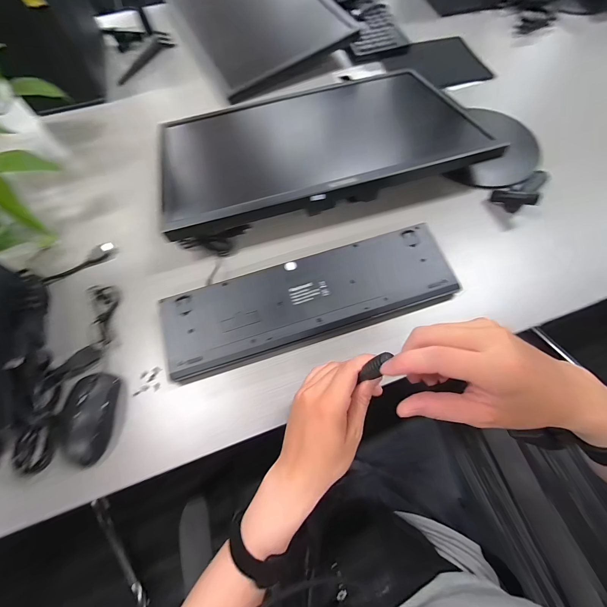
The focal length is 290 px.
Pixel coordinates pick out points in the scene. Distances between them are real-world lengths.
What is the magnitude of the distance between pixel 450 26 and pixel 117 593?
82.42 inches

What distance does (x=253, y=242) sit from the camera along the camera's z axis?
0.506 metres

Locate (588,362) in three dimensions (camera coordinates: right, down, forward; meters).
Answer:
(1.253, 0.259, 1.286)

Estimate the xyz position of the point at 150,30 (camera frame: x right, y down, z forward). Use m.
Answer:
(-0.387, -0.692, 0.742)

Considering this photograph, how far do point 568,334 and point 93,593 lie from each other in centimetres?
203.5

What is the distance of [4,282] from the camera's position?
42.0cm

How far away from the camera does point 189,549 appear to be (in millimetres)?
432

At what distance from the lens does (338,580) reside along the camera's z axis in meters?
0.362

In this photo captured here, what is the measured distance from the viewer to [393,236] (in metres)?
0.459

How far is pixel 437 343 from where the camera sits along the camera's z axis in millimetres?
218

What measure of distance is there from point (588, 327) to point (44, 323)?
5.639 ft

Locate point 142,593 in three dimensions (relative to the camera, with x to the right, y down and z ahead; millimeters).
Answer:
(-478, 864, 871)

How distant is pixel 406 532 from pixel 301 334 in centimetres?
34.0

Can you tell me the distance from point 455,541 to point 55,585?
1.190 metres

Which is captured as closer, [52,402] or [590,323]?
[52,402]

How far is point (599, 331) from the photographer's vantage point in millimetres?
1156

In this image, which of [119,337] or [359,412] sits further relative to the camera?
[119,337]

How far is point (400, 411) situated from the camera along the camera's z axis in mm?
226

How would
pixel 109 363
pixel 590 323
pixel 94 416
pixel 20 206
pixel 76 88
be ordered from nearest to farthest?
1. pixel 94 416
2. pixel 109 363
3. pixel 20 206
4. pixel 76 88
5. pixel 590 323

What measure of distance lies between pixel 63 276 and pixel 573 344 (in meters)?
1.792

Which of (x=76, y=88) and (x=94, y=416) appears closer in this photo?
(x=94, y=416)

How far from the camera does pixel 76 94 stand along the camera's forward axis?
2.037ft

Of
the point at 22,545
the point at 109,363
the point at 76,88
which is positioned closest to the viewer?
the point at 109,363
